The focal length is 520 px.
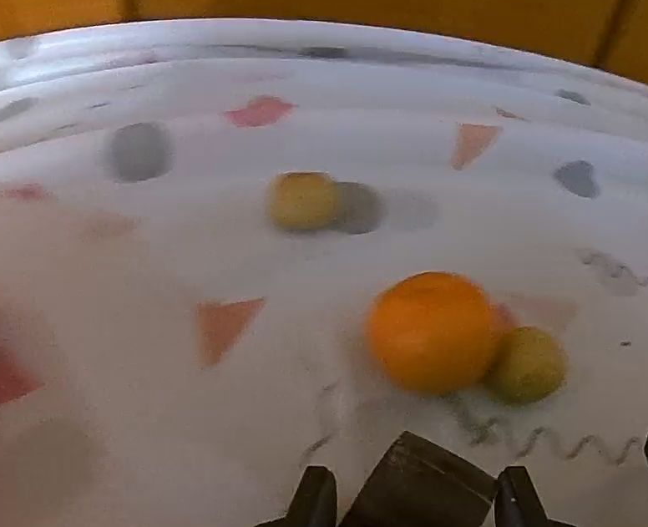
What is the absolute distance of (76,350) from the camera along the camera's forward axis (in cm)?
15.5

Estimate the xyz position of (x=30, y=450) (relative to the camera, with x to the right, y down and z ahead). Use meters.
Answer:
(-0.089, 0.050, 0.127)

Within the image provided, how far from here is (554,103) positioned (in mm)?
331

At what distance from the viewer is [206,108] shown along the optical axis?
269 millimetres

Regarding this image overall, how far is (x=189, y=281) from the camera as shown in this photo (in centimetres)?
18.3

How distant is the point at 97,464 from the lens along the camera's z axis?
0.128 meters

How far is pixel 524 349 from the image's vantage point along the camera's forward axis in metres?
0.154

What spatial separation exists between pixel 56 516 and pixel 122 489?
0.071 feet

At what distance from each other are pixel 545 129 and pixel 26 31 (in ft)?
1.181

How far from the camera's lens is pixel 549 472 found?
5.52 inches

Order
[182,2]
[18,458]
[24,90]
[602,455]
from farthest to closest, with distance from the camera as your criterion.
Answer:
1. [182,2]
2. [24,90]
3. [602,455]
4. [18,458]

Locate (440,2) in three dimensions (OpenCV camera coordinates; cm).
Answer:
(7.9, -20.1, 34.8)

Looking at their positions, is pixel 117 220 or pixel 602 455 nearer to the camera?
pixel 602 455

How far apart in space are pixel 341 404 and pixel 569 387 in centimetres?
8.5

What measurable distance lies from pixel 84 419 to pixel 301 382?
0.069 metres

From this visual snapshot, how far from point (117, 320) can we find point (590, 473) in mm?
167

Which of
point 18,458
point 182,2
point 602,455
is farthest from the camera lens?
point 182,2

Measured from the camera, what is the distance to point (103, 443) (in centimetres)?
13.3

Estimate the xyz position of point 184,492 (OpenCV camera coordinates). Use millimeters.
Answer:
(-40, 60, 125)

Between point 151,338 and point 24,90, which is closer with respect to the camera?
point 151,338

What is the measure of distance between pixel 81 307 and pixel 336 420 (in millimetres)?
98

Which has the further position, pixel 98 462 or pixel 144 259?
pixel 144 259

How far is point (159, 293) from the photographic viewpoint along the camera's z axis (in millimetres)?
177
